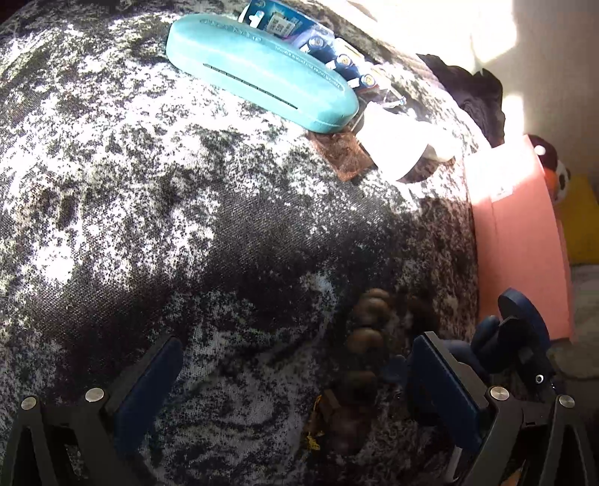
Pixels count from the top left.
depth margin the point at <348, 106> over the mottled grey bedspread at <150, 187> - 2.0 inches
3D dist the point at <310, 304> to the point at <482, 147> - 22.7 inches
